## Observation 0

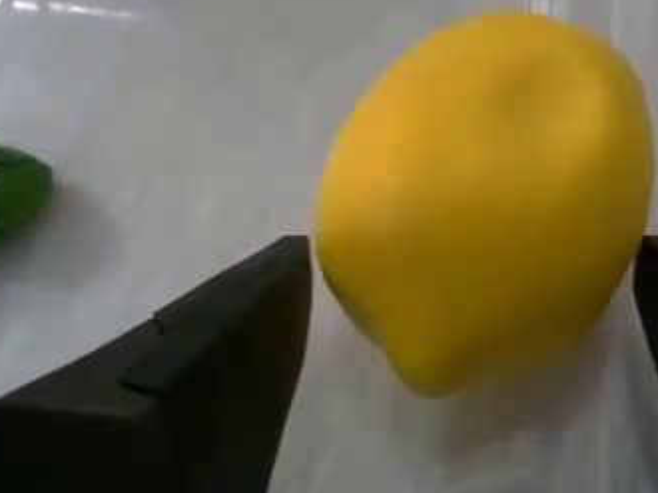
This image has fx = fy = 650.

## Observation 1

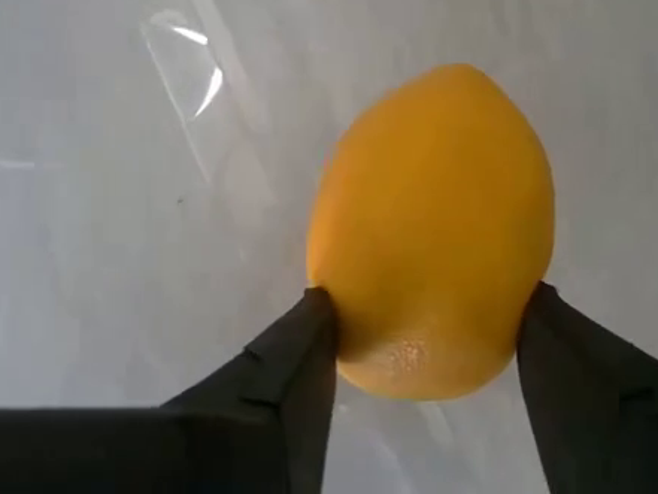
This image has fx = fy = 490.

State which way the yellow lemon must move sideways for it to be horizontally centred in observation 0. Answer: left
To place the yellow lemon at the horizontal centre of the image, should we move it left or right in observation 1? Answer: left
